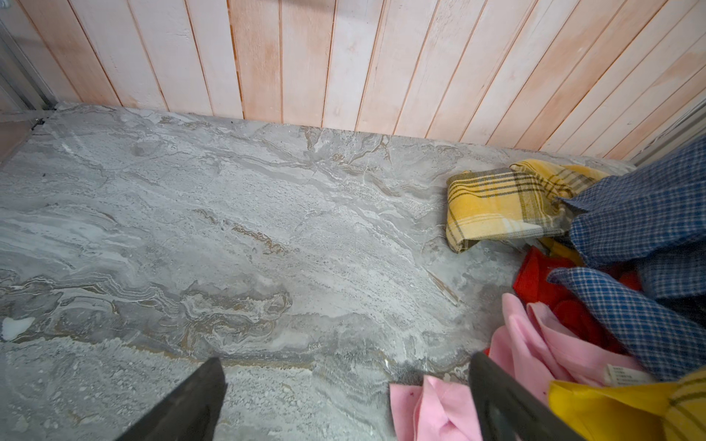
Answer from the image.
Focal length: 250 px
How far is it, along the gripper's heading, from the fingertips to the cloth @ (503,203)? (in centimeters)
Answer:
22.8 centimeters ahead.
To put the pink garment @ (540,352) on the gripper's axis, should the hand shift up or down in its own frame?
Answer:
Shift down.
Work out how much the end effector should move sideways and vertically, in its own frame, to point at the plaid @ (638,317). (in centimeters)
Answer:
The in-plane displacement from the gripper axis to the plaid @ (638,317) amounts to 21.9 centimeters to the right and 5.1 centimeters down.
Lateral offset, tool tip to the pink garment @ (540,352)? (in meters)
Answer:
0.172 meters to the right or so.
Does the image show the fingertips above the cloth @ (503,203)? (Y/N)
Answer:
N.
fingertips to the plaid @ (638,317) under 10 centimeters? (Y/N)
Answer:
N
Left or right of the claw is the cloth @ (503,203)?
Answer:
It's right for the cloth @ (503,203).
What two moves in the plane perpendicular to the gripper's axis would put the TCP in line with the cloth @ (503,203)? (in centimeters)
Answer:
It's 20.2 centimeters to the right and 2.7 centimeters down in the gripper's frame.
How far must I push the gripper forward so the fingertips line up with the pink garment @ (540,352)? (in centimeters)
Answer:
8.4 centimeters.
